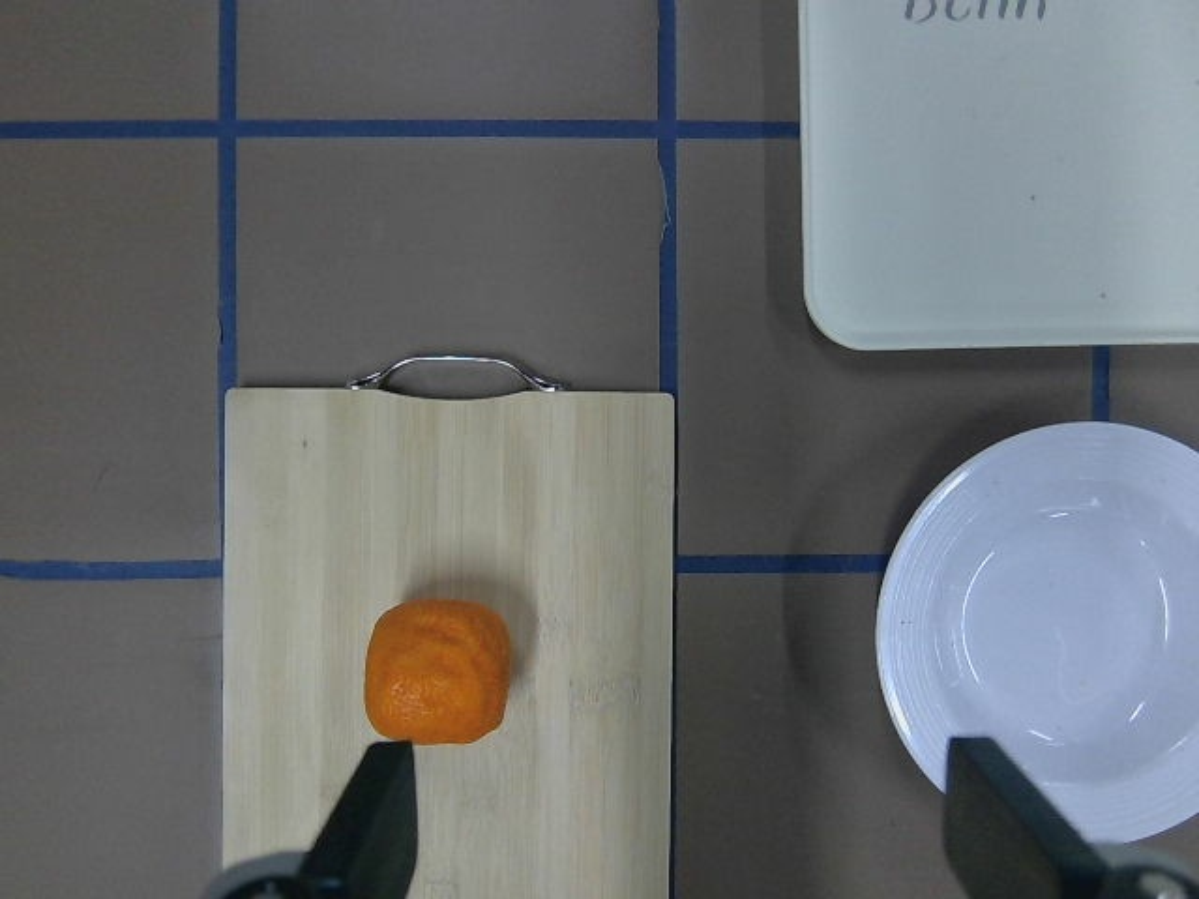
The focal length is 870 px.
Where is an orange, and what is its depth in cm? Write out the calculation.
Location: (437, 671)
Opposite edges: (364, 671), (512, 671)
Size in the image = 512 − 364 = 148 px
True size ≈ 7.0 cm
Depth = focal length × true size / size in the image = 870 × 7.0 / 148 = 41.1 cm
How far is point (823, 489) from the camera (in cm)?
48.3
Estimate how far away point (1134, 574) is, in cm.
47.7
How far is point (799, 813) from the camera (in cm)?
48.3
